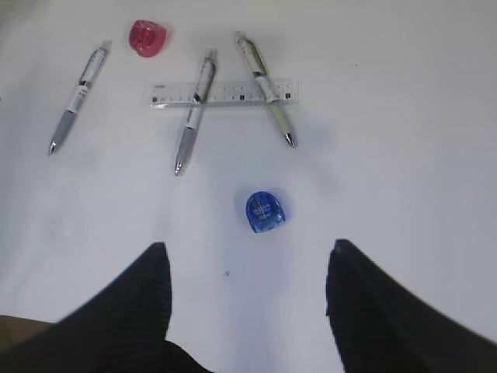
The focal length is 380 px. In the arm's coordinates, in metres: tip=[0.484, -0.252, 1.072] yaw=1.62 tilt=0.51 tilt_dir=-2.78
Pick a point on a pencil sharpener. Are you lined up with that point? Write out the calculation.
Pencil sharpener: pixel (265, 211)
Spot straight below the gripper: (285, 209)
Error right in the picture: about -0.020 m
Error up in the picture: about -0.001 m
Picture right, in the arm's axes = (cos(yaw), sin(yaw)) = (cos(1.62), sin(1.62)) = (-0.049, 0.999)
Picture up, in the arm's axes = (-sin(yaw), cos(yaw)) = (-0.999, -0.049)
Move = error right * picture right + error up * picture up = -0.020 * (-0.049, 0.999) + (-0.001) * (-0.999, -0.049) = (0.002, -0.020) m
New position = tip + move = (0.484, -0.252) + (0.002, -0.020) = (0.486, -0.272) m
Length of the move = sqrt(0.002^2 + (-0.020)^2) = 0.02010 m
Lined up (within 0.02 m)? 0.02010 >= 0.02, so no
